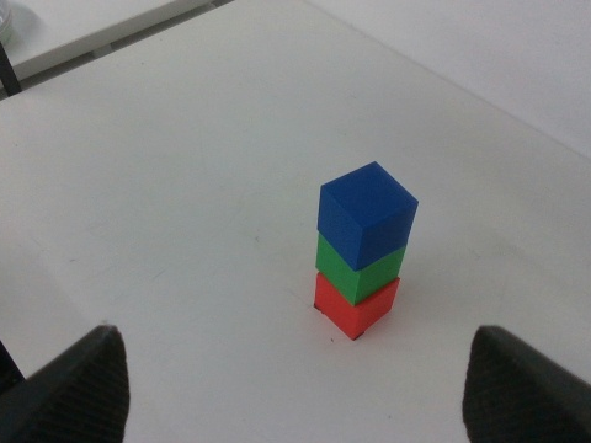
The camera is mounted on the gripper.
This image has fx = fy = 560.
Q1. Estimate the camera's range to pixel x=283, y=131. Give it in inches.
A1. 26 inches from the camera.

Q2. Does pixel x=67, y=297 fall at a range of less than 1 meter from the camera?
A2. yep

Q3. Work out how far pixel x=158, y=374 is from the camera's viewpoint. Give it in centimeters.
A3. Roughly 45 centimeters from the viewpoint.

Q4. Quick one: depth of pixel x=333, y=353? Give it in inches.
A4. 19 inches or so.

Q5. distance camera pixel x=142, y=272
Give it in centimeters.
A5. Roughly 52 centimeters.

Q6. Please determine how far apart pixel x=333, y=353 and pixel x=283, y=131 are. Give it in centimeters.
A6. roughly 29 centimeters

